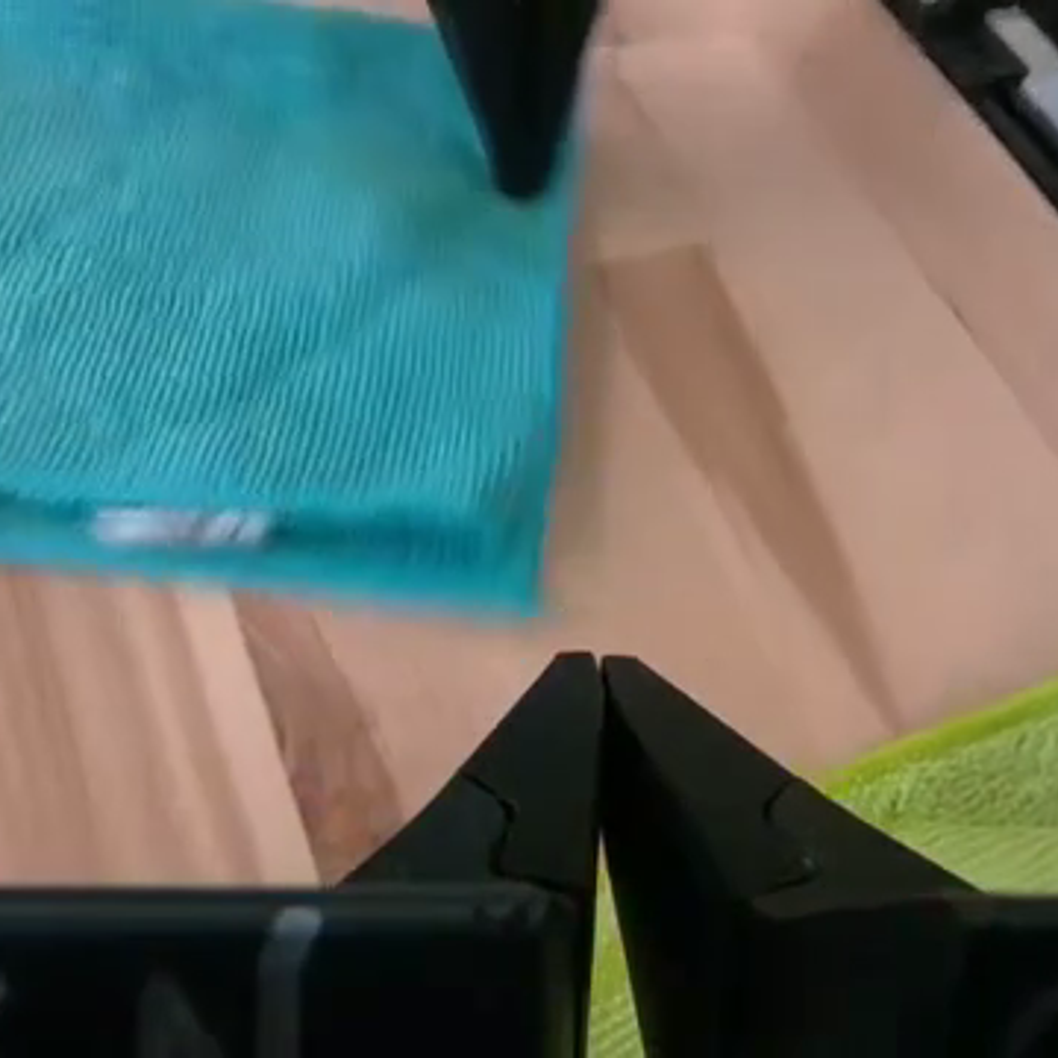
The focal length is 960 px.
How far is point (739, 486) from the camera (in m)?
0.196
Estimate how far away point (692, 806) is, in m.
0.069
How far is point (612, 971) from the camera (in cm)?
14.4
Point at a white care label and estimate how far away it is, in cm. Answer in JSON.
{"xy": [130, 527], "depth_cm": 17.1}
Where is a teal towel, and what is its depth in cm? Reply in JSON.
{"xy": [72, 283], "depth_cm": 19.2}
